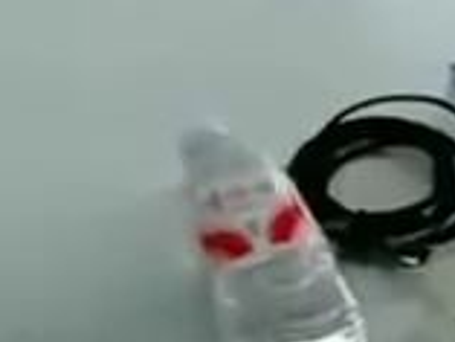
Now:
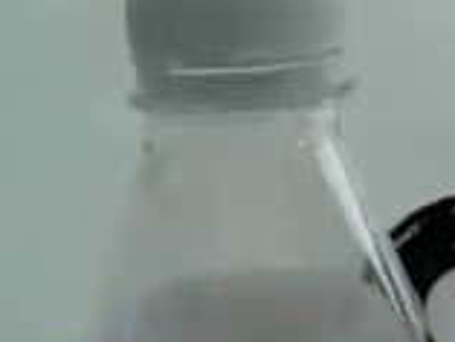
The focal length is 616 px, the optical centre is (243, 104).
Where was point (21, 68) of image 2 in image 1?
[32, 107]
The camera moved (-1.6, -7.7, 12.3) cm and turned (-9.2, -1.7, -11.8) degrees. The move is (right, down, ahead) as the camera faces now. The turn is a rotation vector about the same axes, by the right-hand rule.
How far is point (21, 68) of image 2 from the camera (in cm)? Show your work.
In image 1: (32, 107)
Lens distortion: too large to triangulate
Estimated depth ≈ 30.1 cm
